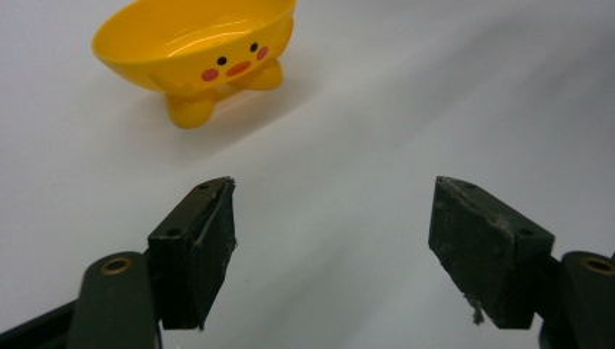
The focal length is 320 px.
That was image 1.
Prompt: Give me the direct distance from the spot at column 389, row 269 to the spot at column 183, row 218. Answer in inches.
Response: 4.9 in

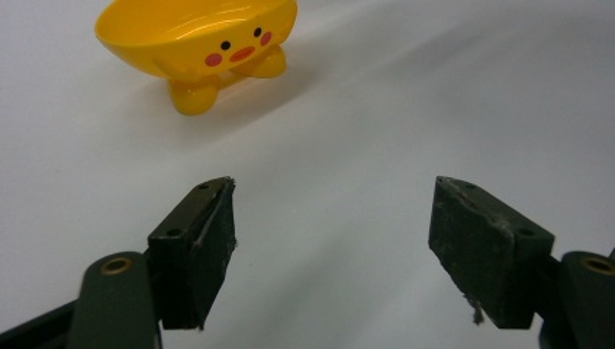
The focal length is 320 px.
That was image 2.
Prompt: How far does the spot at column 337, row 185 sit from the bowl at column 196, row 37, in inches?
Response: 4.4 in

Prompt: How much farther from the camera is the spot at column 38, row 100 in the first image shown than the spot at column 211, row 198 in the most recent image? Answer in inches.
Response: 5.5 in

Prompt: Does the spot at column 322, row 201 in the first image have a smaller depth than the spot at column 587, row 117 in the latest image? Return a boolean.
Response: True

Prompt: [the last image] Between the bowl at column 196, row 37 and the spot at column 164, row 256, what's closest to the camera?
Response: The spot at column 164, row 256

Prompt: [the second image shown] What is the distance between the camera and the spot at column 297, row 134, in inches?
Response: 8.2 in

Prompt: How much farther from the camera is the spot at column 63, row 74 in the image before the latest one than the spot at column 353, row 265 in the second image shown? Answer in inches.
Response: 3.2 in

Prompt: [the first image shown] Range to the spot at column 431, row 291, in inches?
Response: 6.3 in

